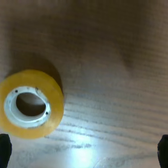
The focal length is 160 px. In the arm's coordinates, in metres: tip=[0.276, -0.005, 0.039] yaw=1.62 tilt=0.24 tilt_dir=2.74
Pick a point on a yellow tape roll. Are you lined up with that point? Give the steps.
Yellow tape roll: pixel (27, 104)
Where the gripper would land: (75, 111)
Gap right in the picture ≈ -0.043 m
Gap up in the picture ≈ 0.008 m
Picture right, in the arm's axes = (cos(yaw), sin(yaw)) = (cos(1.62), sin(1.62)) = (-0.049, 0.999)
Picture up, in the arm's axes = (-sin(yaw), cos(yaw)) = (-0.999, -0.049)
Move = gap right × picture right + gap up × picture up = -0.043 × (-0.049, 0.999) + 0.008 × (-0.999, -0.049) = (-0.006, -0.043) m
Target = tip + move = (0.276, -0.005) + (-0.006, -0.043) = (0.270, -0.048) m
Distance to move = √((-0.006)² + (-0.043)²) = 0.043 m
Lined up (within 0.02 m)? 0.043 ≥ 0.02, so no
